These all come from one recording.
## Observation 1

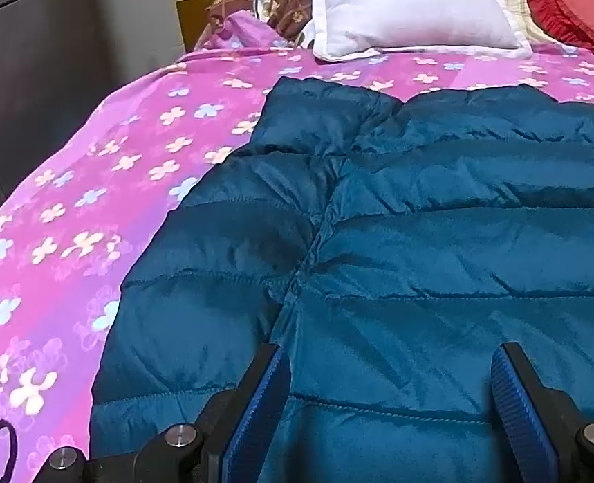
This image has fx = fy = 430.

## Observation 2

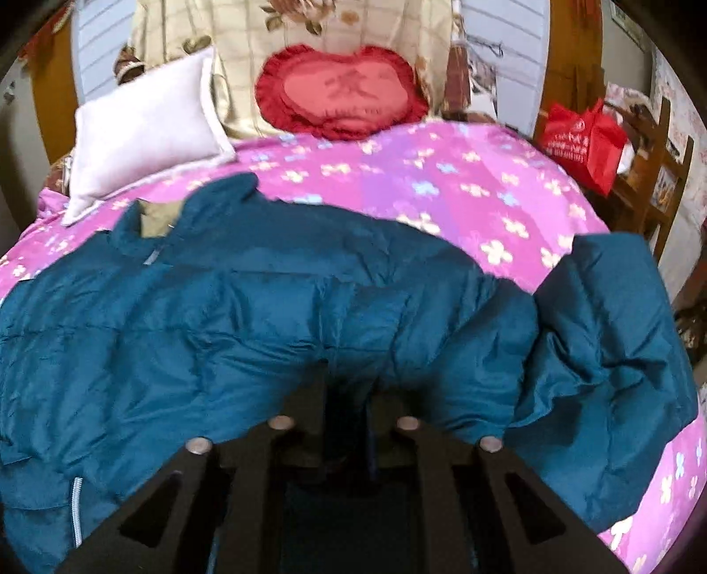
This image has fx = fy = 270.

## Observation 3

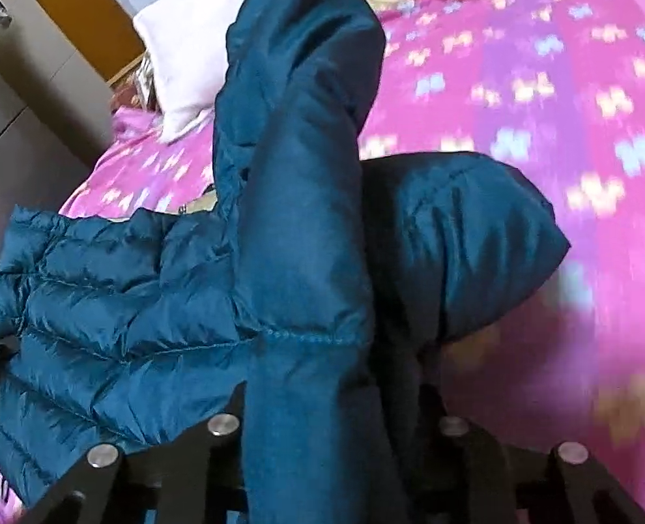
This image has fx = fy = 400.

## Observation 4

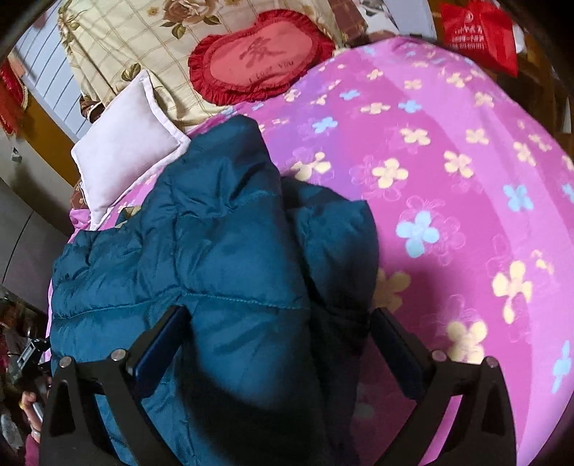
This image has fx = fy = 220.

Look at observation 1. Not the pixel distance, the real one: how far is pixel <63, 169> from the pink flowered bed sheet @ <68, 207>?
My estimate is 5.5 inches.
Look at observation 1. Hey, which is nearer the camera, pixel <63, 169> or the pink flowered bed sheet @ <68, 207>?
The nearer one is the pink flowered bed sheet @ <68, 207>.
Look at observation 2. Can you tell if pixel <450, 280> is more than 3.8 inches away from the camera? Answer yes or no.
Yes
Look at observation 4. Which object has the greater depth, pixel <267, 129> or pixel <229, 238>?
Pixel <267, 129> is further away.
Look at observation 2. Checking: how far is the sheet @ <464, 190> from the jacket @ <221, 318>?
I get 13.8 inches.
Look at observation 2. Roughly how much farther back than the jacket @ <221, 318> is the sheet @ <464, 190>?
I'd say 8.0 inches.
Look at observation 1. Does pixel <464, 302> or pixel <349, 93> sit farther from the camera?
Probably pixel <349, 93>.
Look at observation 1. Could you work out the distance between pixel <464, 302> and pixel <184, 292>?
It's about 4.7 inches.
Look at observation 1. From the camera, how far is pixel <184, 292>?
About 7.2 inches from the camera.
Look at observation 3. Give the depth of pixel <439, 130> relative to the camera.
Maybe 14.1 inches.
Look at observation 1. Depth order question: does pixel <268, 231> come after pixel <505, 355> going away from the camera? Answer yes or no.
Yes
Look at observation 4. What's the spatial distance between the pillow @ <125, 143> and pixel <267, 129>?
approx 17.4 inches
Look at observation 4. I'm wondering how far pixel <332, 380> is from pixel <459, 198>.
Just about 7.1 inches.
